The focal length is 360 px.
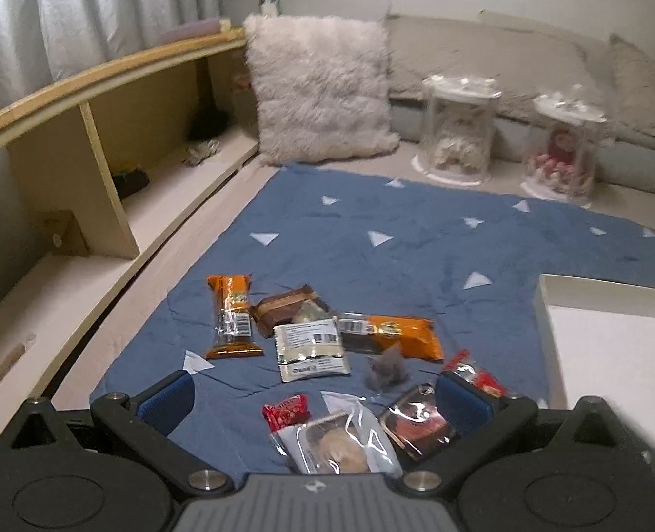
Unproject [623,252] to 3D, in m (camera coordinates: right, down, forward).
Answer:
(0.572, -0.038, 0.532)

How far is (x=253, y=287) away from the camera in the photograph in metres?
0.478

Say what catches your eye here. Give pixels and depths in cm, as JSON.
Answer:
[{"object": "blanket", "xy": [413, 246], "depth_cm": 57.0}, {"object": "box", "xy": [618, 348], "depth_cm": 37.4}, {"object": "snacks", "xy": [316, 353], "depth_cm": 37.6}, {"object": "pillow", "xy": [321, 89], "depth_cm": 74.0}]

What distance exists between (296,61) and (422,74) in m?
0.360

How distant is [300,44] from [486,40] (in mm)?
615

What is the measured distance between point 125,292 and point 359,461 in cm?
41.8

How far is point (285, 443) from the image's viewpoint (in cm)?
29.0

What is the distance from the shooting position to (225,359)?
37.7cm

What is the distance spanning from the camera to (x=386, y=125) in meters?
0.873

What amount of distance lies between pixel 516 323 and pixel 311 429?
0.310 meters

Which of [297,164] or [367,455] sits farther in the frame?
[297,164]

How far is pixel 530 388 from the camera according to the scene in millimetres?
356

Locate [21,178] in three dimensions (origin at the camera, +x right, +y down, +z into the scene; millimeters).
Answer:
(-529, -164, 452)

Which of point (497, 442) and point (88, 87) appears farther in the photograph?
point (88, 87)

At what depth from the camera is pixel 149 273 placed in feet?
1.702

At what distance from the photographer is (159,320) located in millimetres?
417

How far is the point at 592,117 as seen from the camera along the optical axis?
1.952ft

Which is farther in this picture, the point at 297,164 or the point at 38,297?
the point at 297,164
